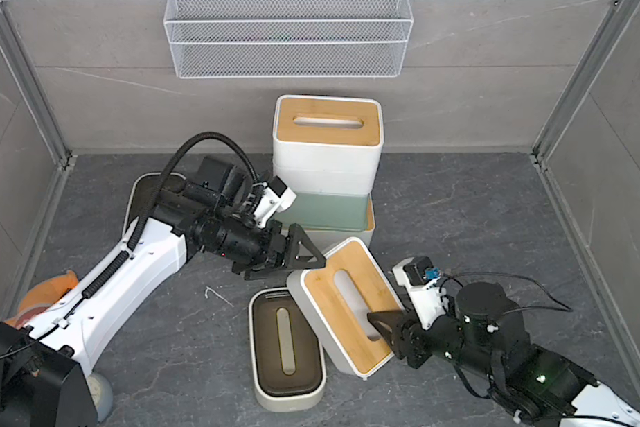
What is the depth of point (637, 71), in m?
0.962
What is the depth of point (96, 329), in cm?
46.9
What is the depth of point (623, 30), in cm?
99.1
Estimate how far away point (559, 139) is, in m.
1.220
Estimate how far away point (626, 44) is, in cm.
99.7
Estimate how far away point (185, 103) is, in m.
1.142
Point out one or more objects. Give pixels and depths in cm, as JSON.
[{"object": "white wire mesh basket", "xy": [235, 44], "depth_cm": 100.8}]
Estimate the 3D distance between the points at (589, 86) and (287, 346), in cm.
85.9
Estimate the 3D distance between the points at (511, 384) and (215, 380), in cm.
49.7
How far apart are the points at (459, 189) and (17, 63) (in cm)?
99.5
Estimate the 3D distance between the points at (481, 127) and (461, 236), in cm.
29.5
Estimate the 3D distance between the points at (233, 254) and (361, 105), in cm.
36.6
